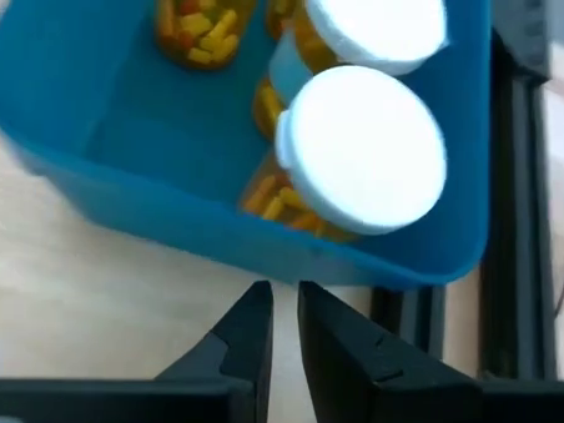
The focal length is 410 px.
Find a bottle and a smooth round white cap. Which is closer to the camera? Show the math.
Bottle: at (200, 25), depth ≈ 15.3 cm
Smooth round white cap: at (361, 149), depth ≈ 9.9 cm
Depths: 9.9 < 15.3
Closer: smooth round white cap
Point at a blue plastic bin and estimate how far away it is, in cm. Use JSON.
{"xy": [125, 125], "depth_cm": 15.3}
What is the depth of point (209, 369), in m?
0.060
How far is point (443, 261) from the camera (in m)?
0.106
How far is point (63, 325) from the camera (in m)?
0.128
